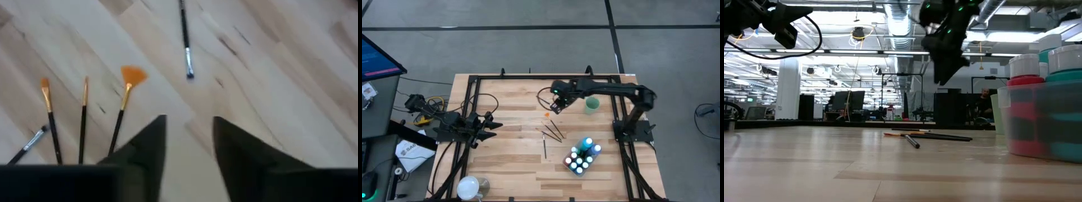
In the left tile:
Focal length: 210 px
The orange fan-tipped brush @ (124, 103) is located 0.15 m from the end effector's fingertips.
